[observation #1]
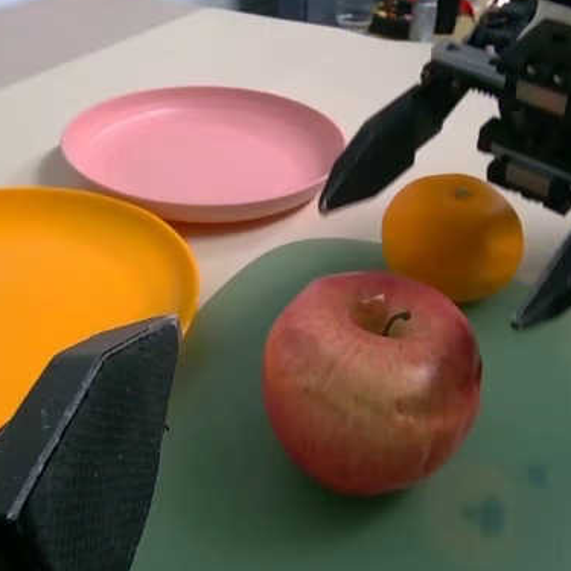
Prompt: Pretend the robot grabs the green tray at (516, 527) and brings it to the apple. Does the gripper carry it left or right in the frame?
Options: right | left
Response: left

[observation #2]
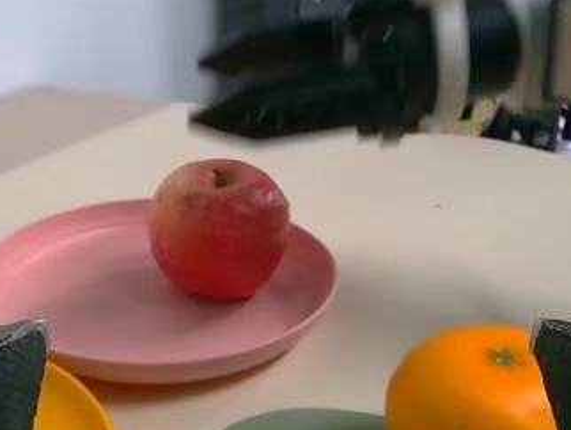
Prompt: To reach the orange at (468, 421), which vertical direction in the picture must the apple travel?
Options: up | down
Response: down

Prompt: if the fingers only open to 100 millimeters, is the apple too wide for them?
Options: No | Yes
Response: No

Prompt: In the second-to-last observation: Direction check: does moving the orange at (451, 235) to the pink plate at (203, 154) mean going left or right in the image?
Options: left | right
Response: left

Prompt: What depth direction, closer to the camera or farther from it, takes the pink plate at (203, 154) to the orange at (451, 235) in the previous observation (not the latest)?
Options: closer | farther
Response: closer

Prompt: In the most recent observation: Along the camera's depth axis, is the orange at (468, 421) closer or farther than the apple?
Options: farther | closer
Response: closer

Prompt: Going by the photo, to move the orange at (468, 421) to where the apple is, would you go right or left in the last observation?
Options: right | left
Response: left

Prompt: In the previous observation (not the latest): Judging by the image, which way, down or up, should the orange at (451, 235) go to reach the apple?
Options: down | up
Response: down

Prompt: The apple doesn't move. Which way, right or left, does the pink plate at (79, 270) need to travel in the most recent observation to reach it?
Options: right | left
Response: right

